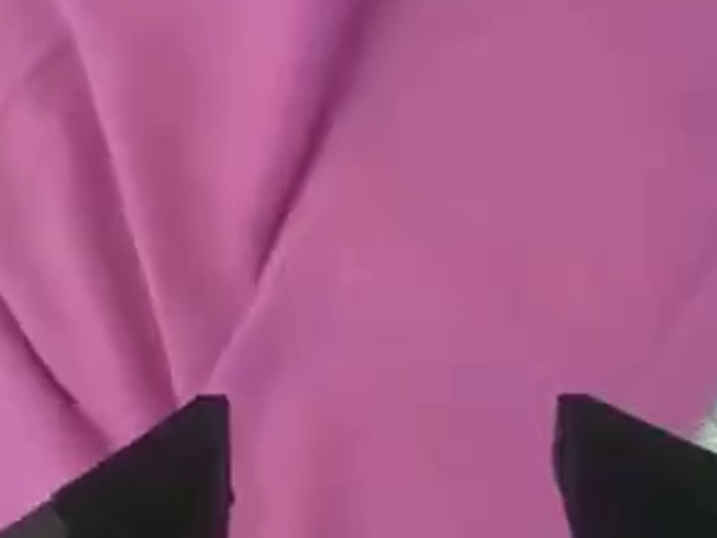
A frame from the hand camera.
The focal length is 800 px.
checking depth order, pixel (47,289) or pixel (586,169) nearer the camera? -> Pixel (586,169).
Which is the more faraway one, pixel (610,370) or pixel (338,196)? -> Pixel (338,196).
Looking at this photo, what's the depth of pixel (304,216)? Measure in m. -> 0.208 meters.
